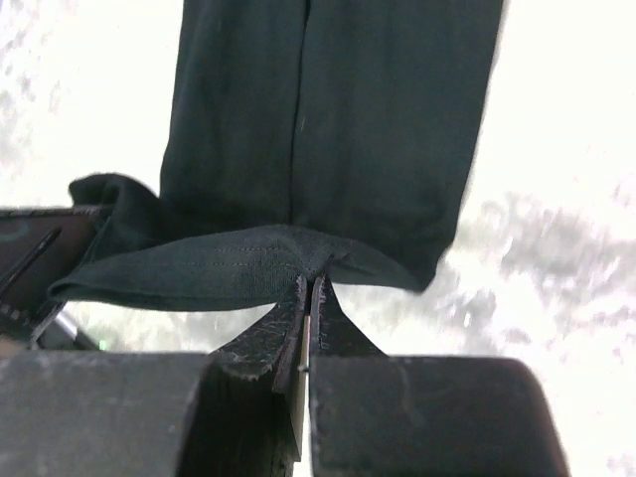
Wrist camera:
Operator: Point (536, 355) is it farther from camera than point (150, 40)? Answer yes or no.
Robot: no
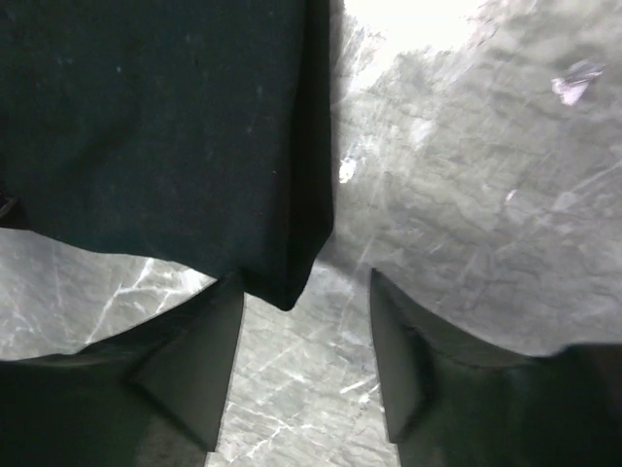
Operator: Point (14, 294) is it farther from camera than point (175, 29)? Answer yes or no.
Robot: yes
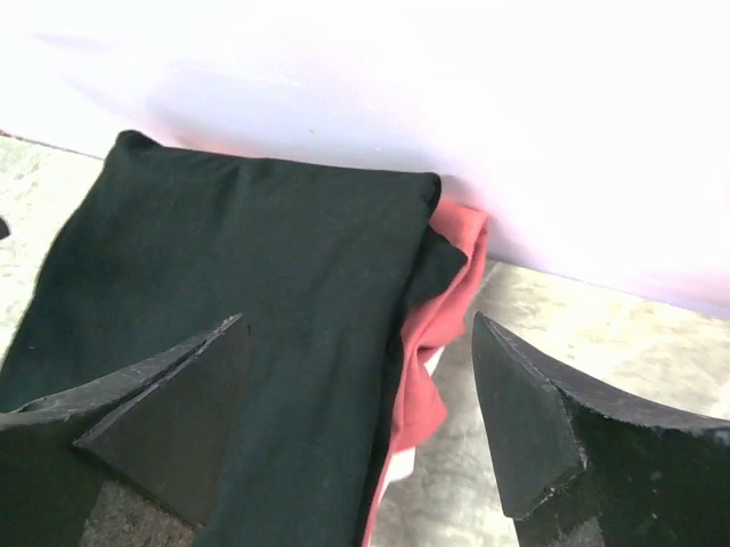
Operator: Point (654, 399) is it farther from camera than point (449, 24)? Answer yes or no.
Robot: yes
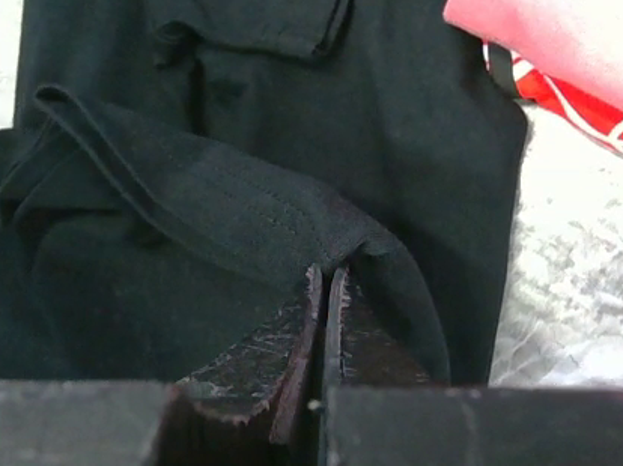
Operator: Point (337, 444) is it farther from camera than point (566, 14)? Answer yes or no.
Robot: no
